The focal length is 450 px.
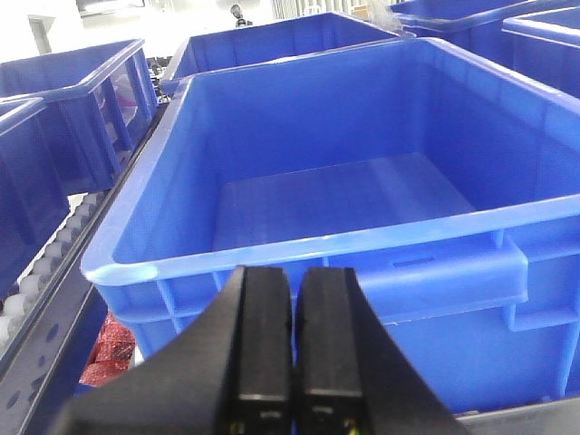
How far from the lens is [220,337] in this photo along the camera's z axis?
0.086m

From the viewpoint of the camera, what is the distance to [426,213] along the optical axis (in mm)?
488

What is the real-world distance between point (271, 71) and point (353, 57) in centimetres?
10.9

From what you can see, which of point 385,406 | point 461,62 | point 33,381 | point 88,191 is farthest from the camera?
point 88,191

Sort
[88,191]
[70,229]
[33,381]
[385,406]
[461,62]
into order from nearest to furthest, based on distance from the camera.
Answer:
[385,406] < [33,381] < [461,62] < [70,229] < [88,191]

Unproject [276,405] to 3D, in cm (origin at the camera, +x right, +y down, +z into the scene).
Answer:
(-0.1, 3.5, 7.6)

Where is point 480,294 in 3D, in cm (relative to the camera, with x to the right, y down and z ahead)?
(9.5, 4.7, 21.3)

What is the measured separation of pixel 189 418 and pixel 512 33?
687mm

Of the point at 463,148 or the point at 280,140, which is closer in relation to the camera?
the point at 463,148

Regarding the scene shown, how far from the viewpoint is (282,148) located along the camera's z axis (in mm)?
630

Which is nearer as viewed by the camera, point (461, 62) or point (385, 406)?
point (385, 406)

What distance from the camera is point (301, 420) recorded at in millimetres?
78

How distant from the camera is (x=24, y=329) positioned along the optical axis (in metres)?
0.416

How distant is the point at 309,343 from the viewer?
8.7 cm

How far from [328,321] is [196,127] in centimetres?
45.6

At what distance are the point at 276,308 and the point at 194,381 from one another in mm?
33

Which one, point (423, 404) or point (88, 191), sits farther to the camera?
point (88, 191)

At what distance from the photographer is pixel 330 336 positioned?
0.088 meters

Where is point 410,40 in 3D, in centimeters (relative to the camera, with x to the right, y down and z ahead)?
(16.5, -19.7, 56.7)

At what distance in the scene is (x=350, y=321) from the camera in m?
0.092

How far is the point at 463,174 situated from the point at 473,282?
308mm

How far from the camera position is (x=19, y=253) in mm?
526

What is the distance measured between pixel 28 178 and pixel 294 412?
0.569 meters
